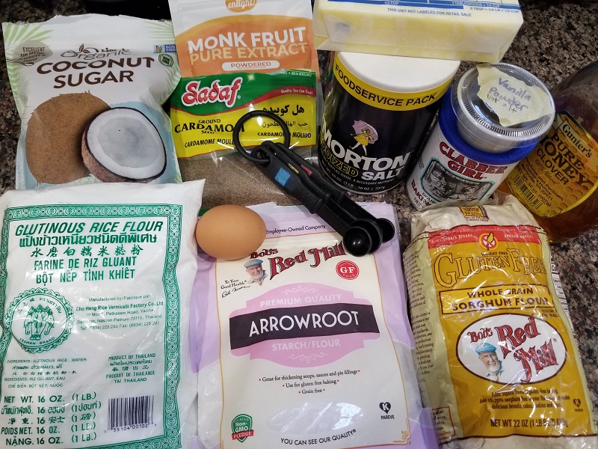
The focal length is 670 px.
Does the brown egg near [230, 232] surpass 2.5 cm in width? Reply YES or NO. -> YES
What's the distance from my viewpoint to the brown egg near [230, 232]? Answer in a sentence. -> The brown egg near [230, 232] sits 53.3 cm from the camera.
